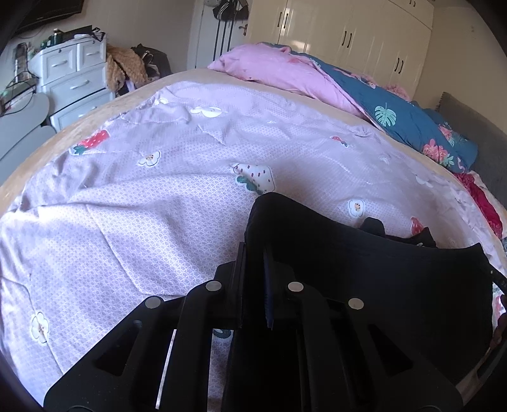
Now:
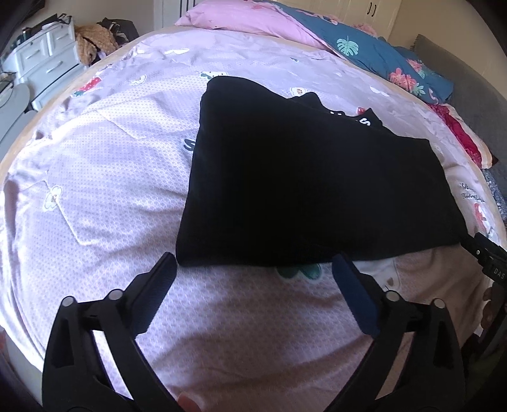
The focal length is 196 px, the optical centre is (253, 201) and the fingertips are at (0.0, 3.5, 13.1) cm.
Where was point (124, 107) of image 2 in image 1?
[122, 218]
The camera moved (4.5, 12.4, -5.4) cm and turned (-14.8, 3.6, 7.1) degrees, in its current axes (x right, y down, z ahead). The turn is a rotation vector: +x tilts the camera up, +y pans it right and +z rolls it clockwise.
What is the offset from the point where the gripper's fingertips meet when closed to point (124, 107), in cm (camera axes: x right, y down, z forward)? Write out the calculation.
Same point in image 1: (122, 218)
Lens distortion: too large to triangulate
Depth by eye: about 20.4 cm
Right of the camera: about -18.0 cm
Down from the camera: about -13.1 cm
Offset = (right, down, depth) - fingertips = (-18.0, -13.1, 20.4) - (0.0, 3.5, 13.1) = (-18.0, -16.6, 7.3) cm
Would closing now pinch that exact spot? no
